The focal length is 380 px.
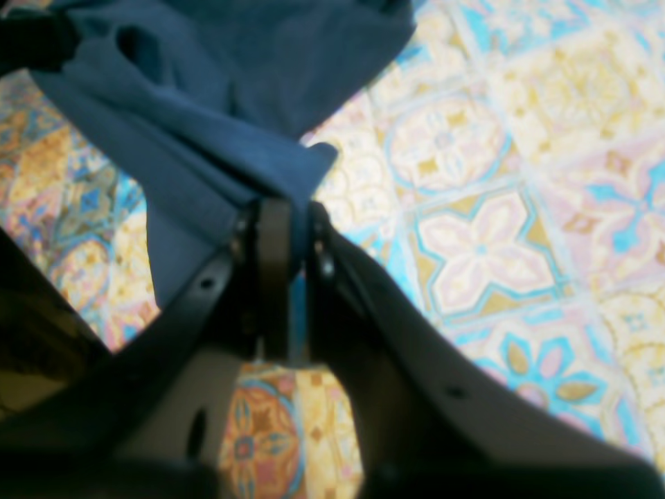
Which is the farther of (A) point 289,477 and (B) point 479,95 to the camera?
(B) point 479,95

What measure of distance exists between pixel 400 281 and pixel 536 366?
0.294 feet

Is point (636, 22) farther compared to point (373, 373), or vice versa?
point (636, 22)

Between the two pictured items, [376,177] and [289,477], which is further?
[376,177]

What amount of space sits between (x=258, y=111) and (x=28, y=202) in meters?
0.320

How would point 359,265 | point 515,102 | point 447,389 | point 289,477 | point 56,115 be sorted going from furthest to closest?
point 56,115, point 515,102, point 289,477, point 359,265, point 447,389

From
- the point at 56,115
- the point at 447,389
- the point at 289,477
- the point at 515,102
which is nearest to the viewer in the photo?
the point at 447,389

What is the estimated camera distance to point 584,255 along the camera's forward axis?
0.784ft

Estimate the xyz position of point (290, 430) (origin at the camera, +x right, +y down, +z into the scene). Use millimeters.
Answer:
(-28, 119, 248)

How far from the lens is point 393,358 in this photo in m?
0.066

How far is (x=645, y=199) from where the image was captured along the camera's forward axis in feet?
0.789

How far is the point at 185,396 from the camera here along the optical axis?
0.062 metres

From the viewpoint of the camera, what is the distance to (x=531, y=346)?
9.01 inches

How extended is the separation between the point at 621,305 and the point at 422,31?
9.91 inches

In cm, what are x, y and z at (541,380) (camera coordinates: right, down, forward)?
(11.3, 7.2, 22.2)

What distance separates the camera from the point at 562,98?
10.85 inches

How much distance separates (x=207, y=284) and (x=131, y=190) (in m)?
0.345

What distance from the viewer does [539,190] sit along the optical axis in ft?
0.849

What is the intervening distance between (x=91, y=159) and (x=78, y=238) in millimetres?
99

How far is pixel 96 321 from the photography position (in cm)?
32.8

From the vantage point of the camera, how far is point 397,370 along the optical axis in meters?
0.064

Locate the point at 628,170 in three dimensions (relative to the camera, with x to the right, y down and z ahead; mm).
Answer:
(177, -48, 248)

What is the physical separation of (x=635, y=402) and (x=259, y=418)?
0.212 m
